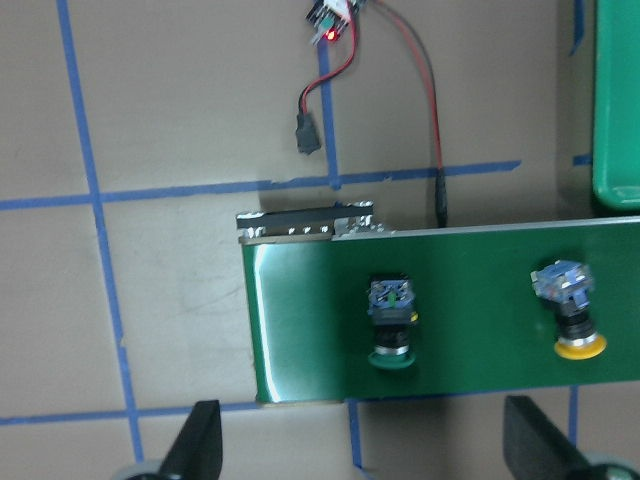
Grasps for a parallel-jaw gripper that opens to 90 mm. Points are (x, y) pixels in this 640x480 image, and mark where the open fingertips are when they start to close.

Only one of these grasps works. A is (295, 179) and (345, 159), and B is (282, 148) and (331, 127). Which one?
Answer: B

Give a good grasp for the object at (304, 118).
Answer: [[284, 141], [327, 126]]

